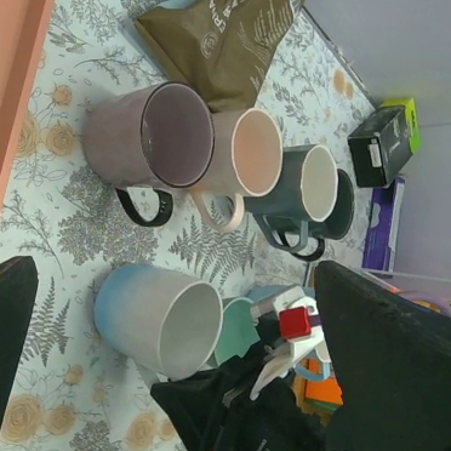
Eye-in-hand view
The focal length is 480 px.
Q: If you had to point to where the mug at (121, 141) is, would you point left or right of centre?
A: Left.
Q: What sign is the sponge box at (386, 140)'s horizontal offset from centre if leftward counts as positive, positive or negative?
A: Negative.
